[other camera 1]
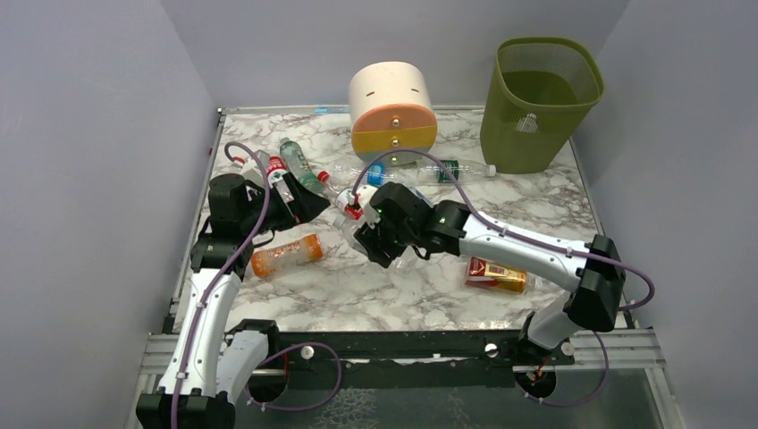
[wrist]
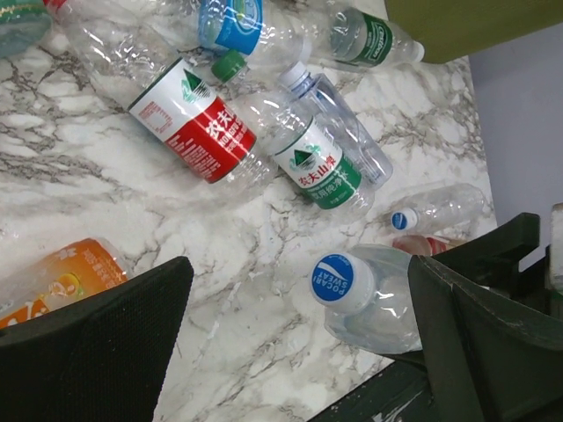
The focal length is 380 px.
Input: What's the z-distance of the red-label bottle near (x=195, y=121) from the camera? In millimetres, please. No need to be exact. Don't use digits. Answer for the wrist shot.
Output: Three hundred eight millimetres
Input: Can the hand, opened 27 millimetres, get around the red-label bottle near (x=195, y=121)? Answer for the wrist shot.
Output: No
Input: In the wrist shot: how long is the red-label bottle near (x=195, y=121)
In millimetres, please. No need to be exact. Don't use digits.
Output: Eighty-nine millimetres
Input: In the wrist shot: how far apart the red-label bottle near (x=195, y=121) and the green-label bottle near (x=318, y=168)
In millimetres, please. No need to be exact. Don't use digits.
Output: One hundred thirty-nine millimetres
